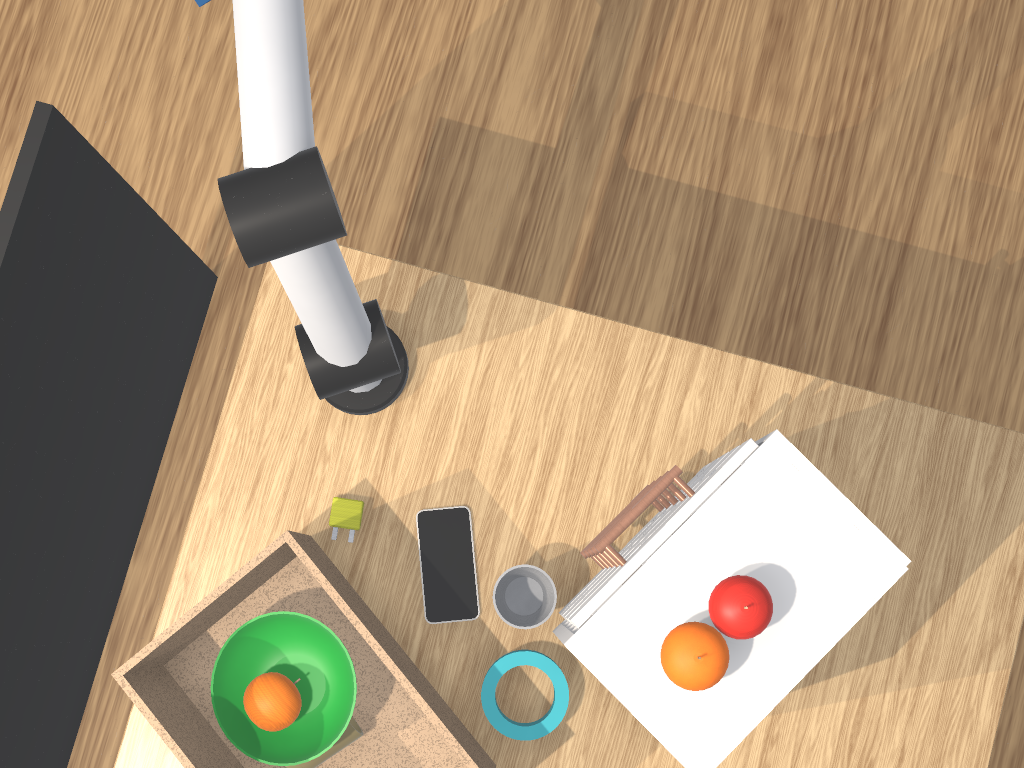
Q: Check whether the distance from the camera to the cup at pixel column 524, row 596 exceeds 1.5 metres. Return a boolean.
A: True
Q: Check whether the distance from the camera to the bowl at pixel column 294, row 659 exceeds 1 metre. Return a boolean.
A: True
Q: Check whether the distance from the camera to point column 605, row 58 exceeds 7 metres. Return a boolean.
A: False
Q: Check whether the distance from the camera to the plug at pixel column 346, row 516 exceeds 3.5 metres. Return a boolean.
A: False
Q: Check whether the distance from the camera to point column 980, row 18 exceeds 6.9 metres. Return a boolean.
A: False
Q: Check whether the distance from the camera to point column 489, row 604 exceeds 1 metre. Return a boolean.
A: True
